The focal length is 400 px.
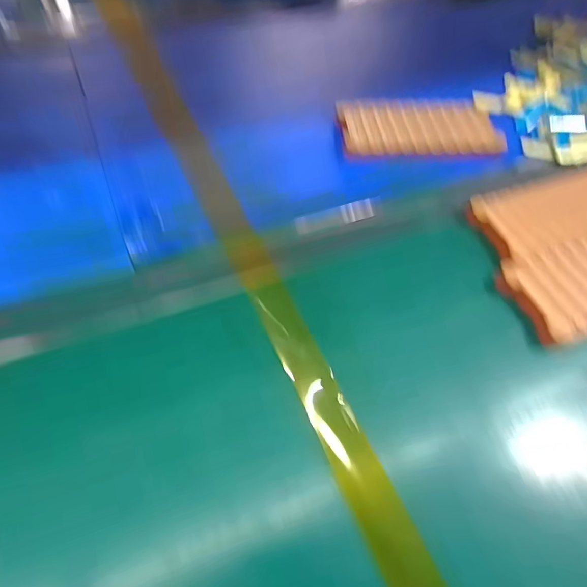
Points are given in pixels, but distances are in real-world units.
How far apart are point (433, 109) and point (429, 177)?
0.105 metres

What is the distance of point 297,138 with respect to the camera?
3.960 feet

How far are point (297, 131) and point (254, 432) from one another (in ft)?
3.050

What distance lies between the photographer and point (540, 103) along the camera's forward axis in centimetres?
53.0

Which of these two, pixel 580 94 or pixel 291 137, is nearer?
pixel 580 94

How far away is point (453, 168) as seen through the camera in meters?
0.447

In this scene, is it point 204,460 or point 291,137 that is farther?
point 291,137

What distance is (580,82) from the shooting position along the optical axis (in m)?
0.533

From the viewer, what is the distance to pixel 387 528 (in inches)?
9.06

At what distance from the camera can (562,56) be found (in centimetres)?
57.1

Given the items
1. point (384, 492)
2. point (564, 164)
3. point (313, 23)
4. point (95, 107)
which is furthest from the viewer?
point (313, 23)

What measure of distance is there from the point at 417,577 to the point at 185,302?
0.809 feet

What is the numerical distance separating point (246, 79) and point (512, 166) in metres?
0.982

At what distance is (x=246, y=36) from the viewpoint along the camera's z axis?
1.223 m

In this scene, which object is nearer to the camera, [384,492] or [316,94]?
[384,492]

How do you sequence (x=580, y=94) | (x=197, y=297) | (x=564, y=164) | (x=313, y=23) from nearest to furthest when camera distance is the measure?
(x=197, y=297) → (x=564, y=164) → (x=580, y=94) → (x=313, y=23)

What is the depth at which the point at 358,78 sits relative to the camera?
3.491ft

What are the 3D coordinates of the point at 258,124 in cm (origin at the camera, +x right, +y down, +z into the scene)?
(-11.4, -51.0, 124.5)

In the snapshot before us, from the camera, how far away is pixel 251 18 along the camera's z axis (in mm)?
1196

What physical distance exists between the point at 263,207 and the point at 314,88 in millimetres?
365

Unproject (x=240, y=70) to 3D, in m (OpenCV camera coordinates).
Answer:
(-0.165, -0.659, 1.224)

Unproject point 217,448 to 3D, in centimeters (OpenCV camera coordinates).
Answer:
(-11.2, 22.5, 55.2)

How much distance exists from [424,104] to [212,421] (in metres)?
0.492
